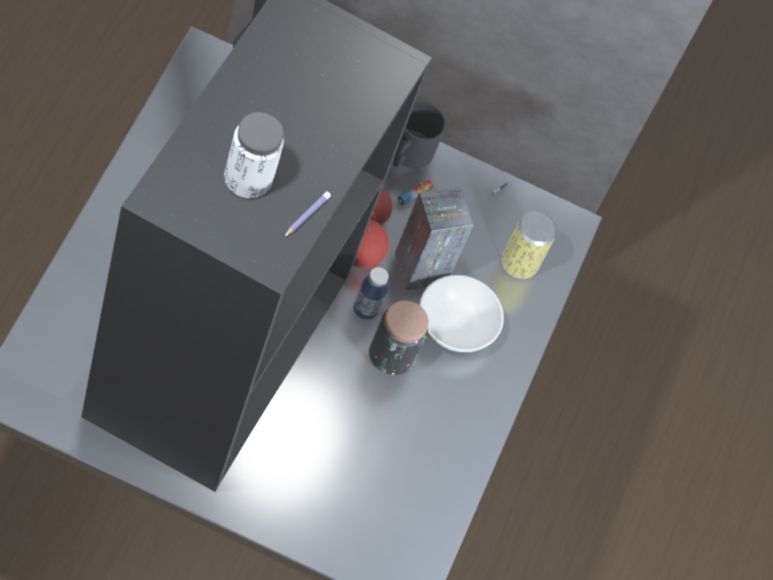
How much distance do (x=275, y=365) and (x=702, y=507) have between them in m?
1.316

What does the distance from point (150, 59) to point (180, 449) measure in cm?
160.1

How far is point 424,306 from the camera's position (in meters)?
3.671

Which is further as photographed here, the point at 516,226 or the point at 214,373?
the point at 516,226

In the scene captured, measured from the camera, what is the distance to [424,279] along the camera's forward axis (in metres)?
3.695

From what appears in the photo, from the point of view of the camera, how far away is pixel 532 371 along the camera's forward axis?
368.5cm

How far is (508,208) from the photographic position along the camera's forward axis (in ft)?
12.580

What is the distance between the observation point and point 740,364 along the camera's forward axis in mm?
4733

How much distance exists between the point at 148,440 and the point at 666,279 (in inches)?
66.94

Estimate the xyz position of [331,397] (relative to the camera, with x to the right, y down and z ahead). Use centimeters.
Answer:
(-8.8, 17.4, 358.6)

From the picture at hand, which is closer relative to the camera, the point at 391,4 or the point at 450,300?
the point at 450,300

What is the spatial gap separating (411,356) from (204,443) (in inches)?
16.03

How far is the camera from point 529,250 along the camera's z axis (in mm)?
3685

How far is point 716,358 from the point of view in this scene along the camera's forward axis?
4729 millimetres

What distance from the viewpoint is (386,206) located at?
12.191 ft

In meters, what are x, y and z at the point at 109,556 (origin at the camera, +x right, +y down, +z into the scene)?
(-0.529, 0.509, 4.234)

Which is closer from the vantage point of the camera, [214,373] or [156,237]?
[156,237]

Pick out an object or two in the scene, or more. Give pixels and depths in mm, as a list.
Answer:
- jar [254, 155]: 2885 mm
- bottle [371, 294]: 3600 mm
